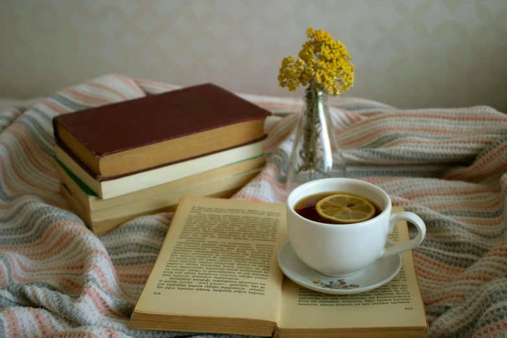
What is the depth value of the white teacup?
roughly 0.724 meters
What's the camera depth reading for the brown leather book at column 160, row 128?
roughly 0.916 meters
Depth estimate for the white saucer, please.
roughly 0.749 meters
Is the glass vase more remote from the camera than the book page at column 219, row 261? Return a boolean.
true
